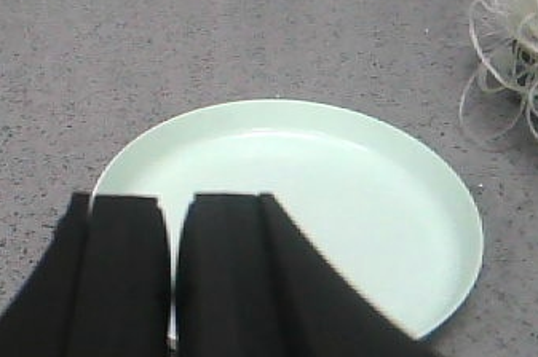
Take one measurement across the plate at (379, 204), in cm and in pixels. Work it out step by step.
Real span ≈ 18.1 cm
Edges: (131, 142), (481, 255)
Apparent span = √((481 - 131)² + (255 - 142)²) = 368 px
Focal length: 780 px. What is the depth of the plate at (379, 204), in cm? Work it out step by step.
Depth = focal length · real span / apparent span = 780 · 18.1 / 368 = 38.4 cm
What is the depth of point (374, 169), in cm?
41.8
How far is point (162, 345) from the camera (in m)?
0.084
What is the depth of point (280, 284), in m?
0.092
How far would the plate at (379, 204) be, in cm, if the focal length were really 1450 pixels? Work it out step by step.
Depth = focal length · real span / apparent span = 1450 · 18.1 / 368 = 71.3 cm
